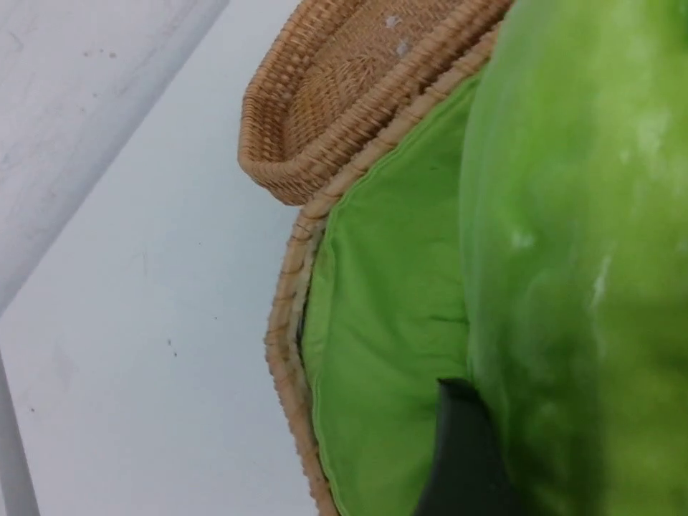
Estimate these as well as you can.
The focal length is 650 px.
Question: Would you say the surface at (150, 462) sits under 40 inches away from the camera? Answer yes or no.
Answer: Yes

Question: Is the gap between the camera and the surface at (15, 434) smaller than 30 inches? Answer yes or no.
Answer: Yes

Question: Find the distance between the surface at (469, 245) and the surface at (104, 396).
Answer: The segment joining the surface at (469, 245) and the surface at (104, 396) has a length of 17.3 inches.

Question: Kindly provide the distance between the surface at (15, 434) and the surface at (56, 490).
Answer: As the crow flies, the surface at (15, 434) to the surface at (56, 490) is 4.0 inches.

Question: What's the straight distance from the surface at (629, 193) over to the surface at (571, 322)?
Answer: distance from the surface at (629, 193) to the surface at (571, 322) is roughly 0.7 inches

